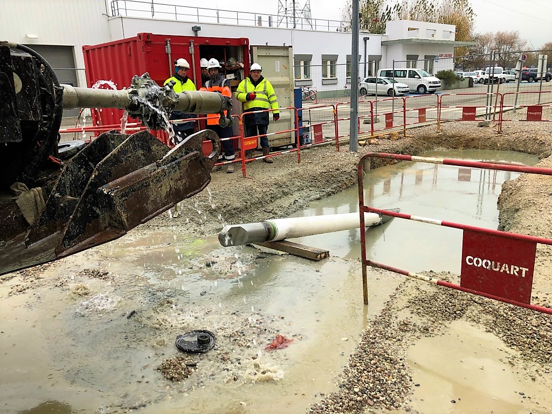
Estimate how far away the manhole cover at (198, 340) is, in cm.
342.6
